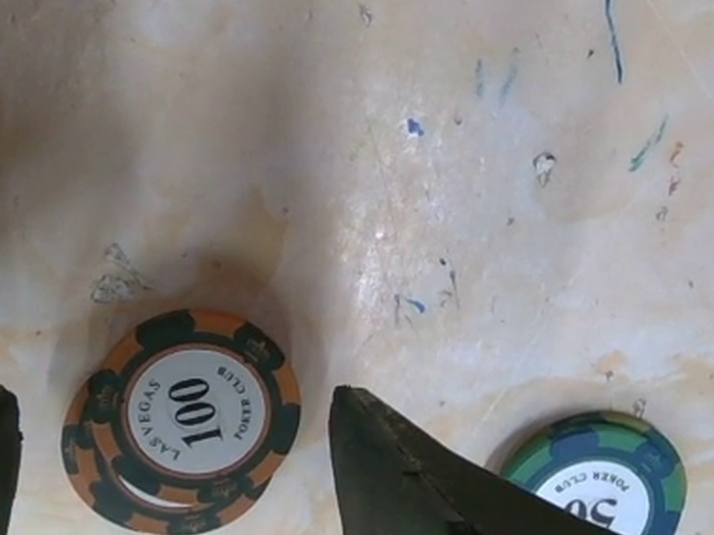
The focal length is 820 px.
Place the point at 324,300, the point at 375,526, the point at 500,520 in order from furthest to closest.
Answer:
the point at 324,300, the point at 375,526, the point at 500,520

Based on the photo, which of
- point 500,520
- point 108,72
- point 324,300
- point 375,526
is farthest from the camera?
point 324,300

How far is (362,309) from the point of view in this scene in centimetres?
16.2

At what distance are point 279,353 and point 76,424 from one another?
0.042m

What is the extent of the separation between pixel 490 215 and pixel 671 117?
0.121ft

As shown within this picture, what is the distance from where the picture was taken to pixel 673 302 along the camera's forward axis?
0.175 metres

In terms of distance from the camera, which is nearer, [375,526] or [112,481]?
[375,526]

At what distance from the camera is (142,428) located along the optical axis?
0.150 m

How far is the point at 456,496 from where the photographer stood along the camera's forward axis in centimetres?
9.6

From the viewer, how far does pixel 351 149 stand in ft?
0.503

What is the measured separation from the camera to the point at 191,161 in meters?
0.148

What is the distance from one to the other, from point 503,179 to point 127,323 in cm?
7.6

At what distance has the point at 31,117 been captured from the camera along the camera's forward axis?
0.457ft

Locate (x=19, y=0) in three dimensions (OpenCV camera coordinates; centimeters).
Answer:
(-5.8, -4.6, 13.4)

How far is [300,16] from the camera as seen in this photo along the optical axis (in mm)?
145

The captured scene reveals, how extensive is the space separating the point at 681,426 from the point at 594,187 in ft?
0.186

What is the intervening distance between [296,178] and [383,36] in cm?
2.9

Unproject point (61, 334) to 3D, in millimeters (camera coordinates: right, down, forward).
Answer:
(-57, 13, 151)

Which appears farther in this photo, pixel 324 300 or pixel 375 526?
pixel 324 300

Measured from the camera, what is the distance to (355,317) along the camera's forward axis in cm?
16.3

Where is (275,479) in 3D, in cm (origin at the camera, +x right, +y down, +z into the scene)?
(-1.7, 4.4, 16.9)

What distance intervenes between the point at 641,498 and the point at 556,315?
0.142 feet

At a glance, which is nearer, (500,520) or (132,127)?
(500,520)
